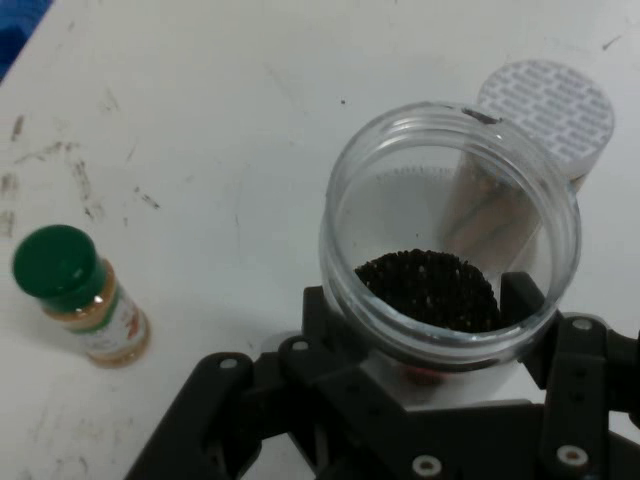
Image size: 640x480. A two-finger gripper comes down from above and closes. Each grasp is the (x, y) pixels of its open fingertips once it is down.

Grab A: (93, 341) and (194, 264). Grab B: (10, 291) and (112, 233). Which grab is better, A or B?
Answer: B

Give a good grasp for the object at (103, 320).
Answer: [[23, 326], [127, 250]]

